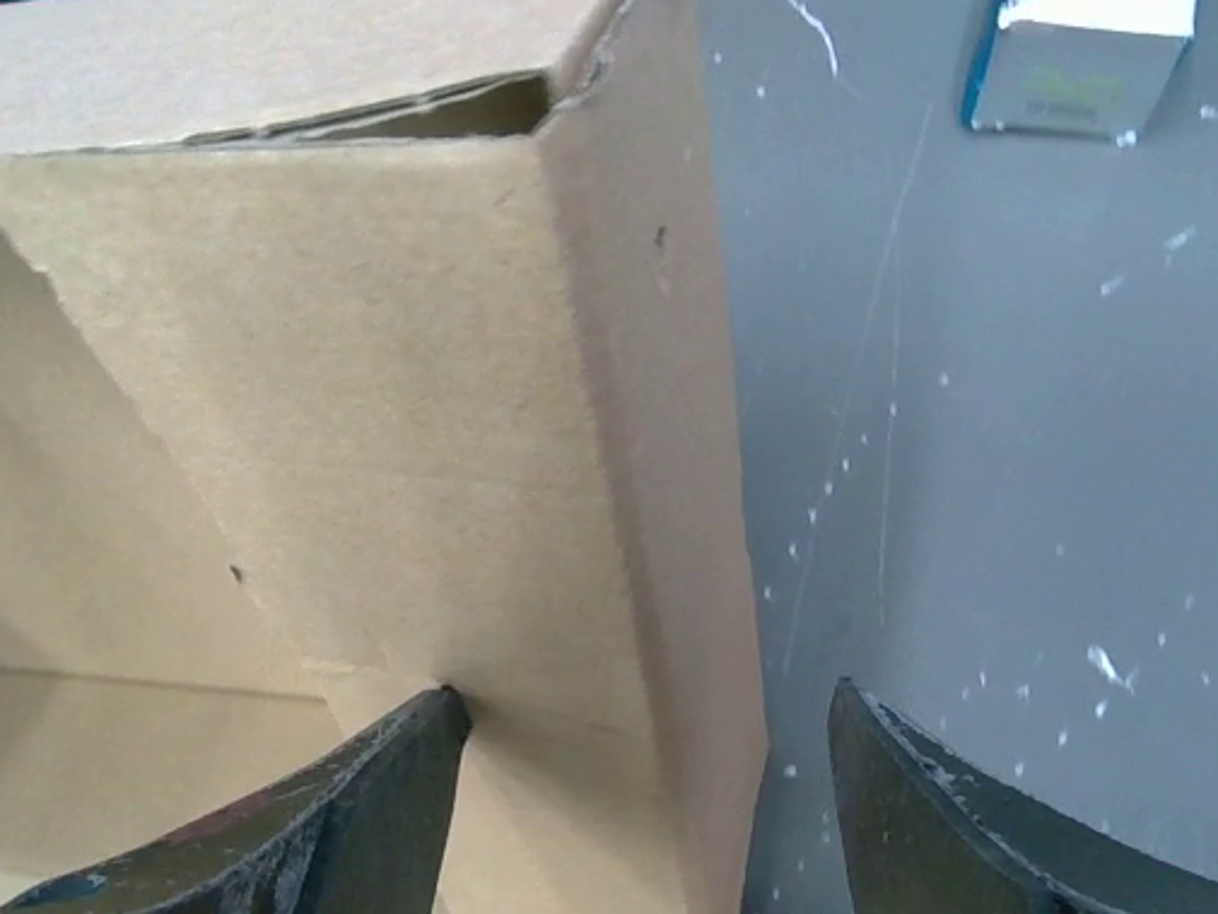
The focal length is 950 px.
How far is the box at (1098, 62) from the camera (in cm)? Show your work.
Physical span ≈ 4.8 cm
Edge pixels: (981, 51), (1170, 69)
Apparent span = √((1170 - 981)² + (69 - 51)²) = 190 px
Distance = focal length · physical span / apparent span = 950 · 4.8 / 190 = 24.0 cm
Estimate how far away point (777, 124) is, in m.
0.295
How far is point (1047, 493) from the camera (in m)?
0.245
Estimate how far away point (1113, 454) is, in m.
0.244
